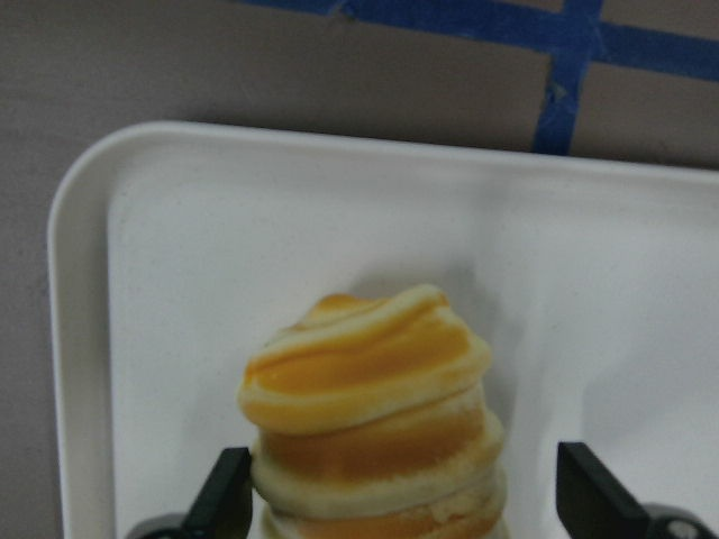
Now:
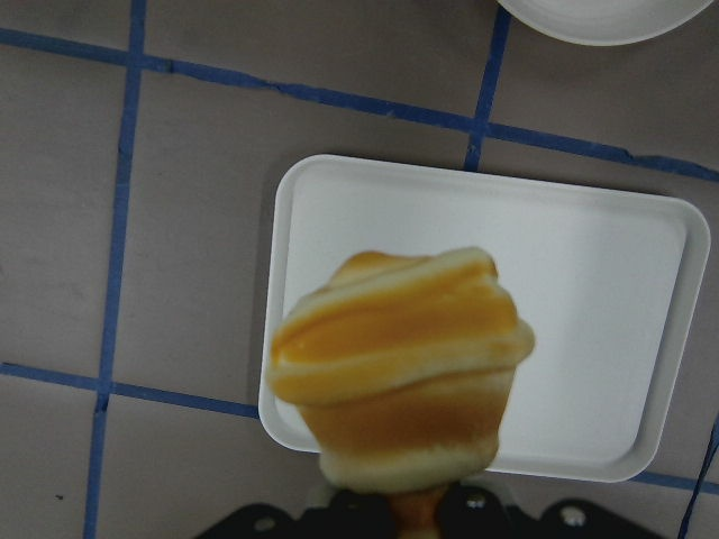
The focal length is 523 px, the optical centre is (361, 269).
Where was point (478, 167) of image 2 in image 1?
[570, 142]
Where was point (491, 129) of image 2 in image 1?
[607, 41]
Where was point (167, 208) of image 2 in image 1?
out of view
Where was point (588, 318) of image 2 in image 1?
out of view
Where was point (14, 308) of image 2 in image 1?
out of view
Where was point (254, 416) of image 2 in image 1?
out of view
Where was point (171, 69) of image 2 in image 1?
out of view
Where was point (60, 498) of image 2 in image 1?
out of view
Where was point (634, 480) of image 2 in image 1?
out of view
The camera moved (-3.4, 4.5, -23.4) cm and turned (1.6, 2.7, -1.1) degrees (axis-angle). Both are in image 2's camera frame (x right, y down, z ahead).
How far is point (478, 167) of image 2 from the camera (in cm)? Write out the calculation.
Same point in image 1: (570, 142)
Lens distortion: small
Without the rotation = (570, 142) rotated by (-1.6, -2.7, 1.1) degrees = (543, 163)
Shift in x = 543 - 478 = 65 px
Pixels from centre = 543 - 361 = 182 px
Depth = (focal length · move right - pixels from centre · move ahead) / shift = (523 · (-3.4) - 182 · (-23.4)) / 65 = (-1778.2 - (-4258.8)) / 65 = 2480.6 / 65 = 38.2 cm
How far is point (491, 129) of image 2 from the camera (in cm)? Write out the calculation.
Same point in image 1: (607, 41)
Lens distortion: small
Without the rotation = (607, 41) rotated by (-1.6, -2.7, 1.1) degrees = (579, 67)
Shift in x = 579 - 491 = 88 px
Pixels from centre = 579 - 361 = 218 px
Depth = (focal length · move right - pixels from centre · move ahead) / shift = (523 · (-3.4) - 218 · (-23.4)) / 88 = (-1778.2 - (-5101.2)) / 88 = 3323 / 88 = 37.8 cm
